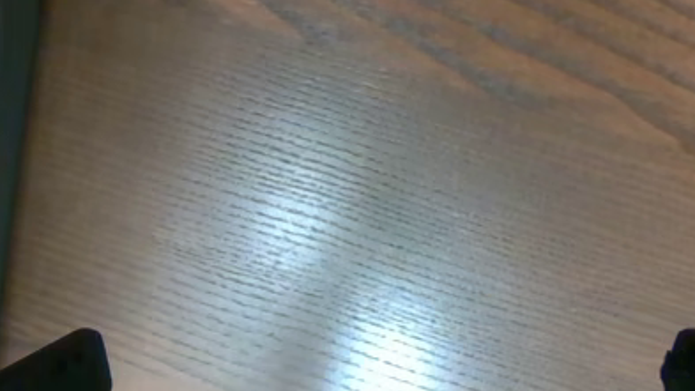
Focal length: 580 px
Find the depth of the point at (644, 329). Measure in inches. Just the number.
10.3
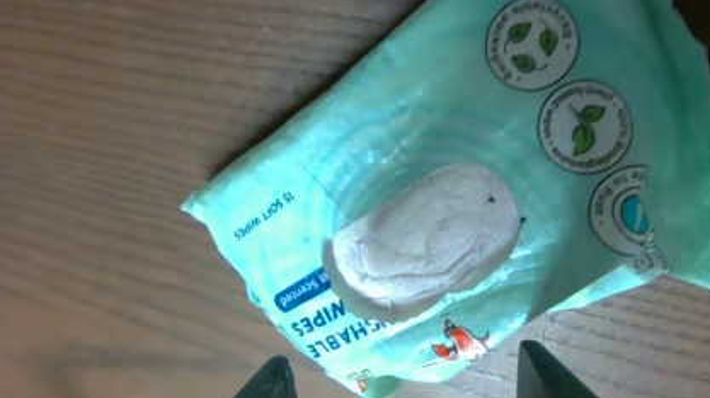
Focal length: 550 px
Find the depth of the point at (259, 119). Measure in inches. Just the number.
5.6
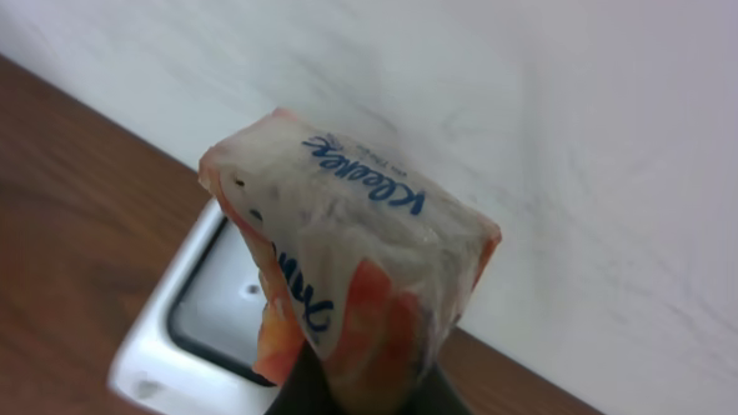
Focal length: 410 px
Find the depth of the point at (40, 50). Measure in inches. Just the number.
10.7
